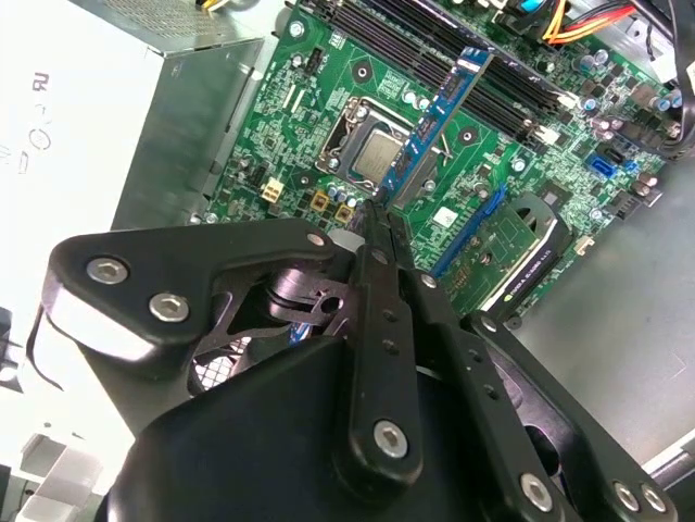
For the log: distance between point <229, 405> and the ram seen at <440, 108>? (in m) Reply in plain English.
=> 0.154 meters or so.
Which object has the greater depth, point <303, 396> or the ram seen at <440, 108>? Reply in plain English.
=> The ram seen at <440, 108> lies farther out.
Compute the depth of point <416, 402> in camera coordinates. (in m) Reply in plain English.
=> 0.075 meters or so.
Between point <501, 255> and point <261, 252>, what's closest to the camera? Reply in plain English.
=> That would be point <261, 252>.
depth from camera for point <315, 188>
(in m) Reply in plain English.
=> It's about 0.284 meters away.
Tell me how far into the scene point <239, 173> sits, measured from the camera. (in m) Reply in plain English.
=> I'd say 0.280 meters.
